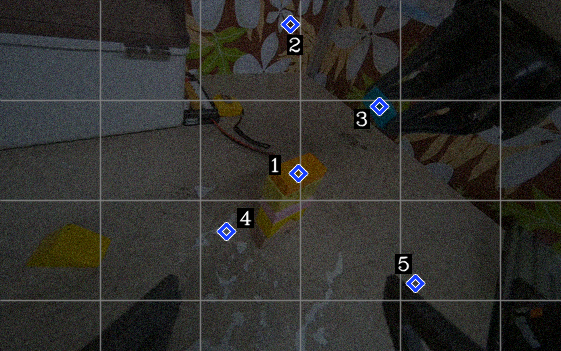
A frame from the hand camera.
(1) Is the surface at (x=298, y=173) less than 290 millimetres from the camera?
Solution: yes
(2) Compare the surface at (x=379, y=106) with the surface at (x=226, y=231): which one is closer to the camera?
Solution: Of the two, the surface at (x=379, y=106) and the surface at (x=226, y=231), the one nearest the camera is the surface at (x=379, y=106).
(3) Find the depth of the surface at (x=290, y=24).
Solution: The surface at (x=290, y=24) has a depth from the camera of 643 millimetres.
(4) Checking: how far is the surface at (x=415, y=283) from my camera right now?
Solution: Seen from the camera, the surface at (x=415, y=283) lies at a depth of 318 millimetres.
